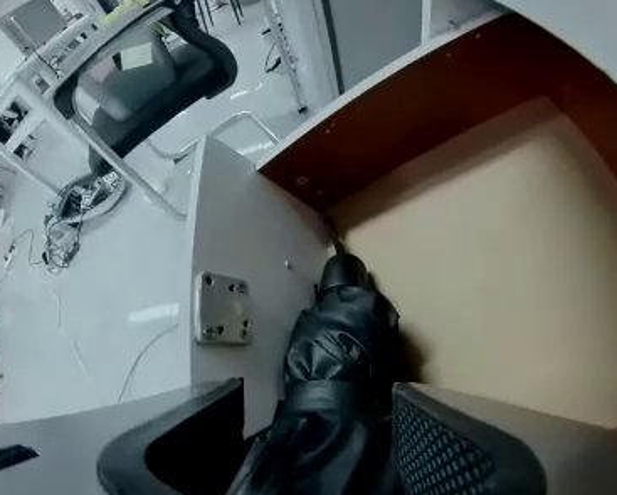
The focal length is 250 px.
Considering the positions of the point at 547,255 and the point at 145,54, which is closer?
the point at 547,255

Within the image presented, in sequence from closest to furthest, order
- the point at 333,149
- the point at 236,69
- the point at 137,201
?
the point at 333,149 < the point at 236,69 < the point at 137,201

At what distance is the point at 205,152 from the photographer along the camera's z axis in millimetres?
176

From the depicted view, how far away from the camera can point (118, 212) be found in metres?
1.07

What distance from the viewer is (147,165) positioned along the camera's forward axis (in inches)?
44.99

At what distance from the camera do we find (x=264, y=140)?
41.22 inches

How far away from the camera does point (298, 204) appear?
252 millimetres

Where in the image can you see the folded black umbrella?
[345, 330]

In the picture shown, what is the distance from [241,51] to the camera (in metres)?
1.49

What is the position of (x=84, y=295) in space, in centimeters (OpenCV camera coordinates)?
(-102.2, 20.8, 92.9)

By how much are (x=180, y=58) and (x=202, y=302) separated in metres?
0.80

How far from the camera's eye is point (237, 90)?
1.24m

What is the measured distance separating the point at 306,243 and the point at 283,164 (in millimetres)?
75

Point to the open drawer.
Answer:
(545,261)

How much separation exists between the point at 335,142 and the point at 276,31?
3.054 ft

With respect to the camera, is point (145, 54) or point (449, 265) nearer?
point (449, 265)

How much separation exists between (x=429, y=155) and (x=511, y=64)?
0.11 meters

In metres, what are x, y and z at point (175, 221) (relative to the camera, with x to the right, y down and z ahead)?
(-0.533, -0.108, 0.953)

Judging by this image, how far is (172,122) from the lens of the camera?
123.7 centimetres
